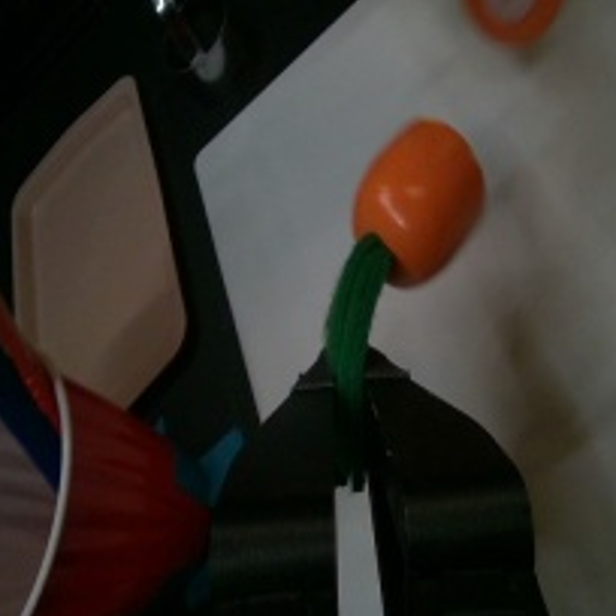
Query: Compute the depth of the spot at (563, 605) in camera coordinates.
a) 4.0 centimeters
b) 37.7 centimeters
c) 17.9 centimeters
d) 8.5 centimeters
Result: c
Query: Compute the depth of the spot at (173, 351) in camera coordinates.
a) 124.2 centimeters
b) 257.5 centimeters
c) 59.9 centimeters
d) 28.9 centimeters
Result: d
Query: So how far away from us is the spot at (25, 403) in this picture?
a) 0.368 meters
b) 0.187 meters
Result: b
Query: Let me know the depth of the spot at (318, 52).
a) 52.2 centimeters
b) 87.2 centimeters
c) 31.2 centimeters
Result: c
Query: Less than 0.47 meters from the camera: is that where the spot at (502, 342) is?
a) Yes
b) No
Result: a
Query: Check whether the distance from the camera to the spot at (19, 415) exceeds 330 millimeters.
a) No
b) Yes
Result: a
